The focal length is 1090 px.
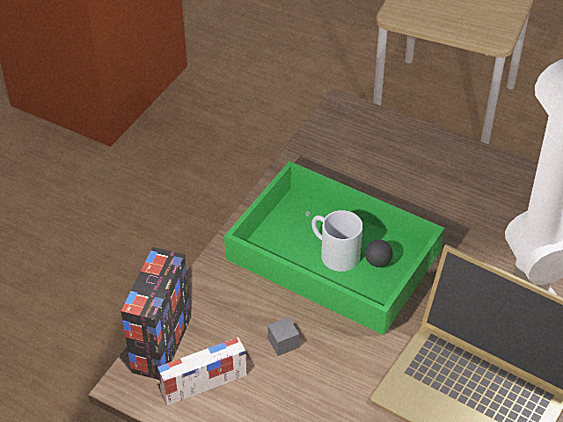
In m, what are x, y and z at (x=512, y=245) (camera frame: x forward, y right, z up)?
(2.086, 0.442, -0.066)

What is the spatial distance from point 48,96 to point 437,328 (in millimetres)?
1957

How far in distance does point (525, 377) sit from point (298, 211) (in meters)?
0.620

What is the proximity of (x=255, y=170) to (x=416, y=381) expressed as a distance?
5.341ft

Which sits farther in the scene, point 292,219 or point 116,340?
point 116,340

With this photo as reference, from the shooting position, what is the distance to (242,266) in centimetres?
230.3

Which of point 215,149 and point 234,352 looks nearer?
point 234,352

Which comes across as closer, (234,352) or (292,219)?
(234,352)

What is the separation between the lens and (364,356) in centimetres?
215.0

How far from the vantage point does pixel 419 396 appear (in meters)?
2.072

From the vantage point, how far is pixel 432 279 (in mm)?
2282

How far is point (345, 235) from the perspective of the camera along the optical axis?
2.326 metres

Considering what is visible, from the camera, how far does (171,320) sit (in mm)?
2073

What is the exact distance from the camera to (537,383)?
6.863ft

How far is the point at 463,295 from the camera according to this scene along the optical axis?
6.911 ft

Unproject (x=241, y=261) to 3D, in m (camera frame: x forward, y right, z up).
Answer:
(2.292, -0.084, -0.106)

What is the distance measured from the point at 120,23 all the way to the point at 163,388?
5.599 feet
